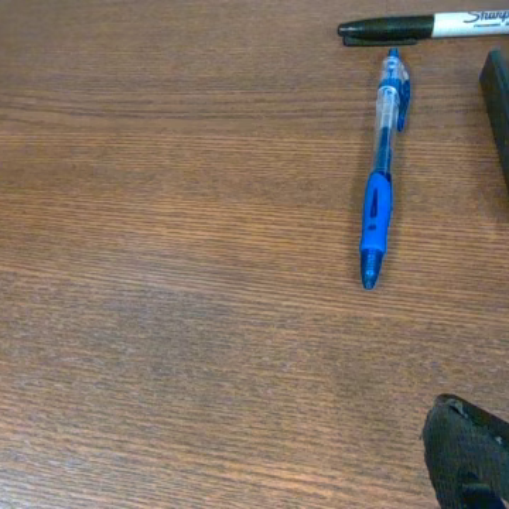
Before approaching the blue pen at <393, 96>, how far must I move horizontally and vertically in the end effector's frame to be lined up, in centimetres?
Move 9.5 cm right and 4.3 cm up.
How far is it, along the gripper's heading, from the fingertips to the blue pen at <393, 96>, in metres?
0.174 m forward.
